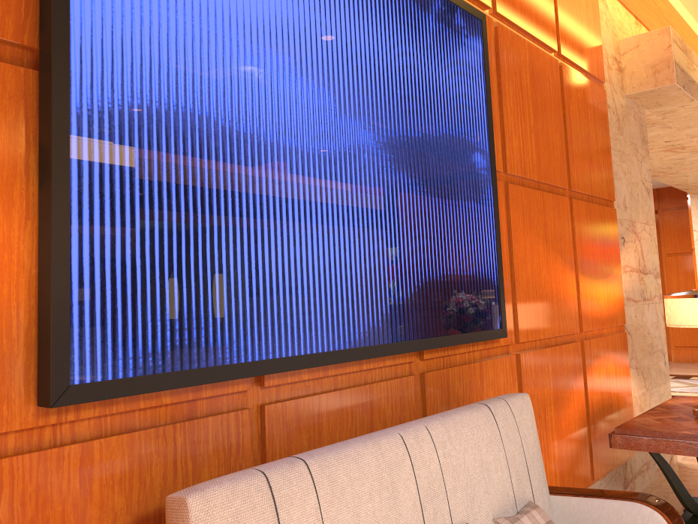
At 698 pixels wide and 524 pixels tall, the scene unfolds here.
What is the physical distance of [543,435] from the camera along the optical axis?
3211mm

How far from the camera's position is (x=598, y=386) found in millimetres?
3818

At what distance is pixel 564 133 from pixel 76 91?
3.00 m

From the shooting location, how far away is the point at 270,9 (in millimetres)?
1911

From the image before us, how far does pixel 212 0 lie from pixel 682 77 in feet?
13.7

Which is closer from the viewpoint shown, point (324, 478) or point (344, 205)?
point (324, 478)

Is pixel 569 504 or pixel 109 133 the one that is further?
pixel 569 504

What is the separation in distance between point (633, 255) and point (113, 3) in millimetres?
4087

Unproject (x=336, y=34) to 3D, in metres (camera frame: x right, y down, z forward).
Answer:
(-0.04, -0.74, 2.14)

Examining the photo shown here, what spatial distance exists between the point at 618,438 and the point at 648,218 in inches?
87.9

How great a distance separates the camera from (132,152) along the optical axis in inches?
60.3

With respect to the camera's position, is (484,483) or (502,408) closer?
(484,483)

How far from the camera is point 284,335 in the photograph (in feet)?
6.12

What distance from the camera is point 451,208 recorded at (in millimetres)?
2612

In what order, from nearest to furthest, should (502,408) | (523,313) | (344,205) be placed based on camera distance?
(344,205) < (502,408) < (523,313)

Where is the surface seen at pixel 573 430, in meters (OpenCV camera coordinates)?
(1.17, 0.87, 3.49)

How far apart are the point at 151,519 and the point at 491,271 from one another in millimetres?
1740

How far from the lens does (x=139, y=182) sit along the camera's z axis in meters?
1.54

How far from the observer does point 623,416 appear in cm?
410

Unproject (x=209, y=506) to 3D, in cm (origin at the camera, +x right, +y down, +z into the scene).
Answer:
(-29, 51, 141)

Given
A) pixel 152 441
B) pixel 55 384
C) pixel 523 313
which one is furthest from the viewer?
pixel 523 313

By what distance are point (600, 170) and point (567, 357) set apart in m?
1.33

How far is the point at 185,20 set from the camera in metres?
1.67
